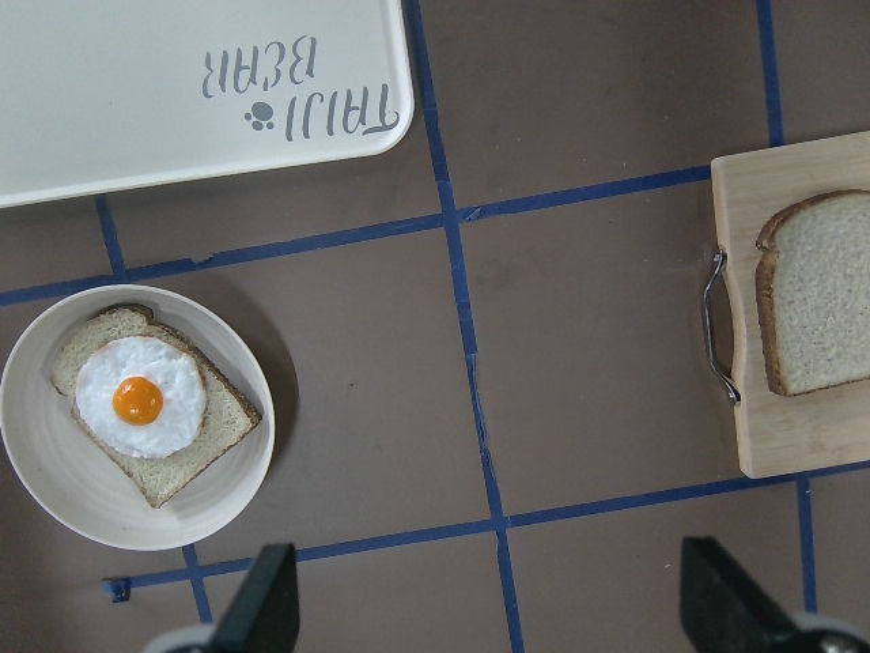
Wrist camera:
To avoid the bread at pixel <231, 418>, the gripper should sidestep right.
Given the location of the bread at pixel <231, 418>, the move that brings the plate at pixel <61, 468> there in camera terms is 0.14 m right, 0.04 m up and 0.02 m back.
